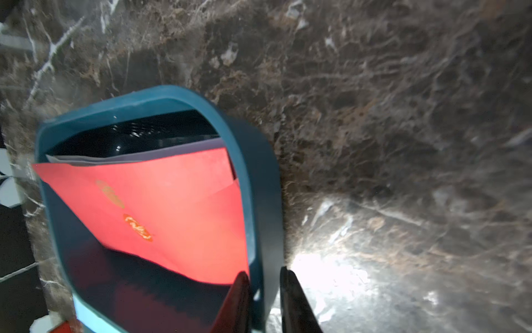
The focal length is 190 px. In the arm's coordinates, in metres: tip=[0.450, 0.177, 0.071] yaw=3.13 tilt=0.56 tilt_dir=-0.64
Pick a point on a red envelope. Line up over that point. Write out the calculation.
Red envelope: at (159, 209)
Spot straight below the gripper: (296, 232)
Offset right in the image ≈ -0.074 m
Offset up in the image ≈ 0.022 m
Image right, in the arm's axes = (cos(yaw), sin(yaw)) = (cos(3.13), sin(3.13)) = (-1.000, 0.012)
Image up, in the arm's axes = (-sin(yaw), cos(yaw)) = (-0.012, -1.000)
Move = offset right × image right + offset up × image up = -0.074 × (-1.000, 0.012) + 0.022 × (-0.012, -1.000) = (0.074, -0.023) m
Target = tip + move = (0.450, 0.177) + (0.074, -0.023) = (0.524, 0.154) m
Distance to move = √(0.074² + (-0.023)²) = 0.077 m
Lined up before moving (within 0.02 m)? 0.077 ≥ 0.02, so no
